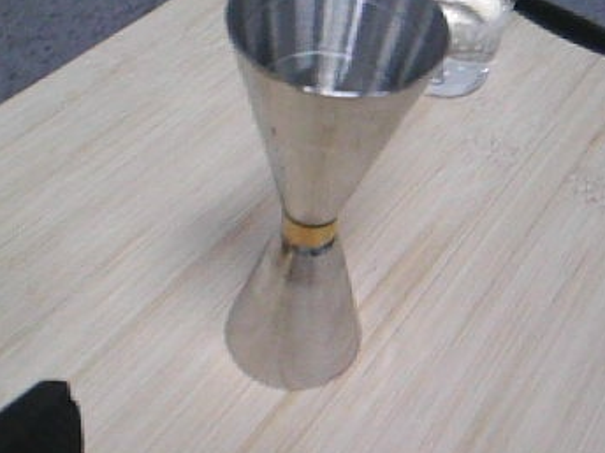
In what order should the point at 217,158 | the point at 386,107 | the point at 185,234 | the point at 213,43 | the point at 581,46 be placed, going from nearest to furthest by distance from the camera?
the point at 386,107, the point at 185,234, the point at 217,158, the point at 213,43, the point at 581,46

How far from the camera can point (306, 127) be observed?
183 mm

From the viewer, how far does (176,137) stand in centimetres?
31.5

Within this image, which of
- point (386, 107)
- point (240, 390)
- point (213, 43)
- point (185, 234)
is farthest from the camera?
point (213, 43)

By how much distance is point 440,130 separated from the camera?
0.331m

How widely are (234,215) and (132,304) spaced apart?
1.89 inches

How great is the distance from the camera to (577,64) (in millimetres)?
367

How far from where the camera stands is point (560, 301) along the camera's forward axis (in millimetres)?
282

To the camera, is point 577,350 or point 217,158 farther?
point 217,158

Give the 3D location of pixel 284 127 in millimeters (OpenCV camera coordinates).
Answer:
(-4, -21, 186)

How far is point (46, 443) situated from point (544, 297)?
20.9 centimetres

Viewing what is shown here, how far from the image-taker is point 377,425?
0.814ft

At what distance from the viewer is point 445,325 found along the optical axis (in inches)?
10.73

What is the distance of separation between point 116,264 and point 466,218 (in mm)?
120

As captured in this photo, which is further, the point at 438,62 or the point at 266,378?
the point at 266,378

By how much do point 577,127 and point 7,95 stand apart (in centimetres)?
22.4

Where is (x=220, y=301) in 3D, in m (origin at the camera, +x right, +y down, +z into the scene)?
(-0.025, 0.023, 0.271)

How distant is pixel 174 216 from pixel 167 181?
0.016m

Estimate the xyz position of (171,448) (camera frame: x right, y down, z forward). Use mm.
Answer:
(-35, 60, 238)

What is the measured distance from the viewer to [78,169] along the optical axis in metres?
0.300

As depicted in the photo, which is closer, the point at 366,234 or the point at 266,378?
the point at 266,378

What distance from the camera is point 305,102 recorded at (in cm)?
17.6

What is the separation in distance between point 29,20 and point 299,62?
0.213 meters
